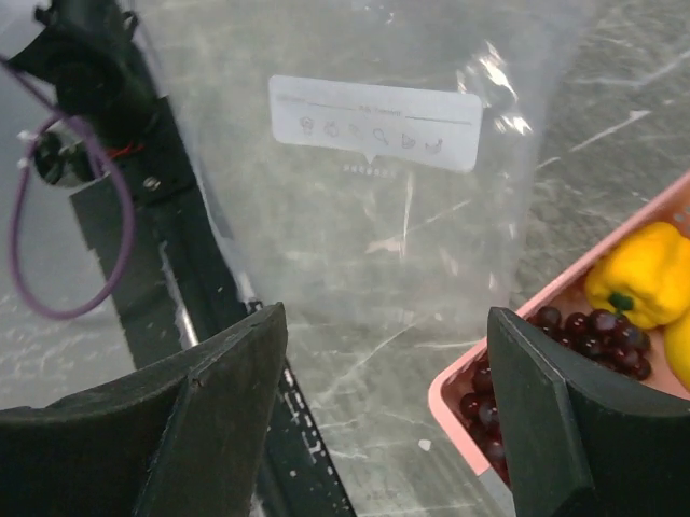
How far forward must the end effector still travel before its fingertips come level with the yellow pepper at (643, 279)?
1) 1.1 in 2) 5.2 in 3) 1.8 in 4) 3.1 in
2

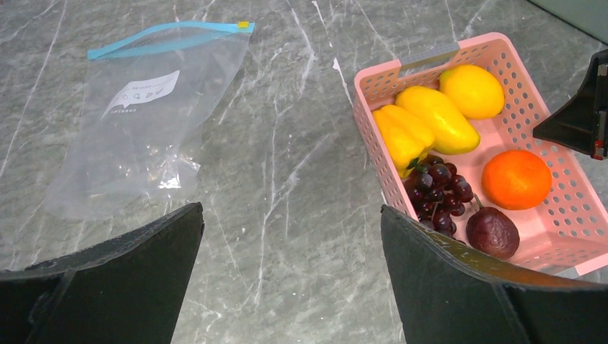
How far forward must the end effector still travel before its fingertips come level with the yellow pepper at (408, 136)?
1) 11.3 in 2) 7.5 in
2

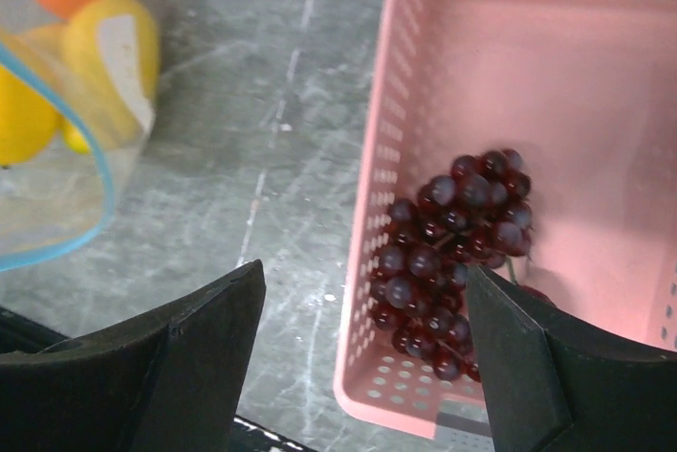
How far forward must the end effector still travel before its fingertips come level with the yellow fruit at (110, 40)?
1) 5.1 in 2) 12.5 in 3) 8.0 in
3

